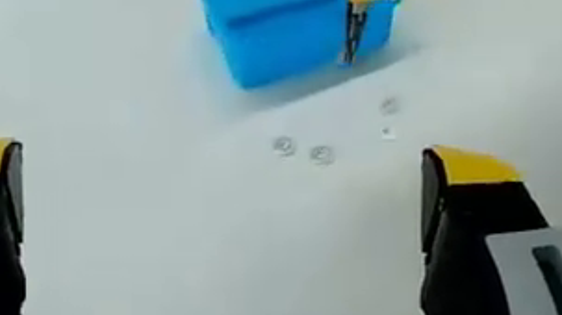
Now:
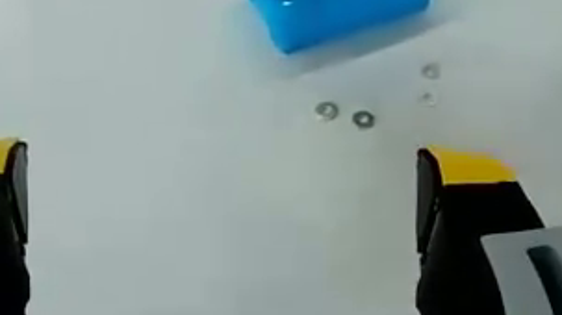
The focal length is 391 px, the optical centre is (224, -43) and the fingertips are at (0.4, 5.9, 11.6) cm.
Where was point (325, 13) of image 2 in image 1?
[284, 49]
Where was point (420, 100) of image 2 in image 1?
[379, 135]
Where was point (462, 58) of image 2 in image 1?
[424, 92]
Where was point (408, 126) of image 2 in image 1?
[368, 161]
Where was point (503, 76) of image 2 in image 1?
[464, 109]
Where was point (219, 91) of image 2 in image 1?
[180, 126]
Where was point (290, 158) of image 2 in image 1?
[248, 193]
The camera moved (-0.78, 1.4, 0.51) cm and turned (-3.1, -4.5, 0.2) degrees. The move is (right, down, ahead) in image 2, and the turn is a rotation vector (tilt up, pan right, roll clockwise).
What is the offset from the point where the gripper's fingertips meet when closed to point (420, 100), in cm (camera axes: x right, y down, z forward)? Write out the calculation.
Match in image 1: (379, 135)
Lens distortion: too large to triangulate
Depth by eye: about 25.1 cm
Right of the camera: about 14.5 cm
Down from the camera: about 10.6 cm
From the fingertips = (right, down, depth) - fingertips = (14.5, 10.6, 25.1) - (0.4, 5.9, 11.6) = (14.1, 4.7, 13.5) cm
Would closing now pinch that exact spot? no
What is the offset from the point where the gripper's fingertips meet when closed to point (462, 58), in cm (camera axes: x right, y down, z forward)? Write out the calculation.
Match in image 1: (424, 92)
Lens distortion: too large to triangulate
Depth by eye: about 27.7 cm
Right of the camera: about 20.0 cm
Down from the camera: about 8.4 cm
From the fingertips = (right, down, depth) - fingertips = (20.0, 8.4, 27.7) - (0.4, 5.9, 11.6) = (19.6, 2.5, 16.1) cm
Would closing now pinch that exact spot? no
